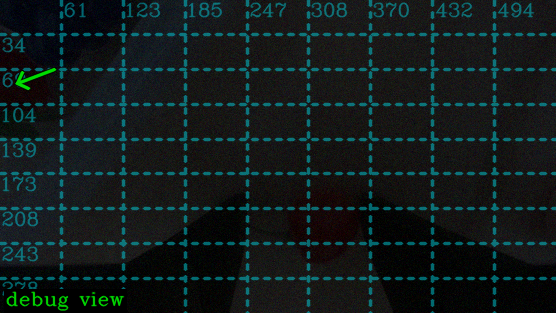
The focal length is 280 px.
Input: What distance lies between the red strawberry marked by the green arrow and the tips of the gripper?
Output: approximately 4.4 in
